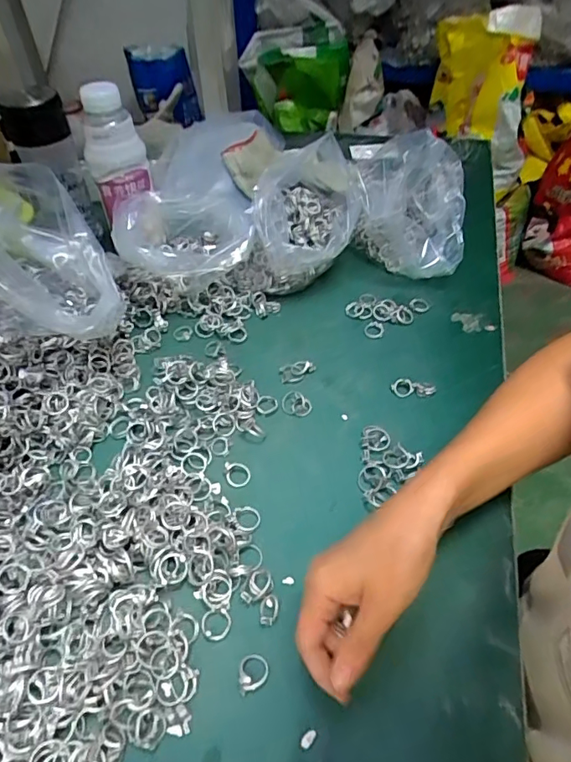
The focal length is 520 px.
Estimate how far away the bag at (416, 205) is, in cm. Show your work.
Edges: (416, 130), (416, 279)
Physical span ~ 17.6 cm
Span in the image = 279 - 130 = 149 px
Distance from the camera = focal length * physical span / span in the image = 520 * 17.6 / 149 = 61.4 cm
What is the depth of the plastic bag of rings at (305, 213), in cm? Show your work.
Edges: (306, 146), (305, 287)
Physical span ~ 16.9 cm
Span in the image = sqrt((306 - 305)**2 + (287 - 146)**2) = 141 px
Distance from the camera = focal length * physical span / span in the image = 520 * 16.9 / 141 = 62.3 cm
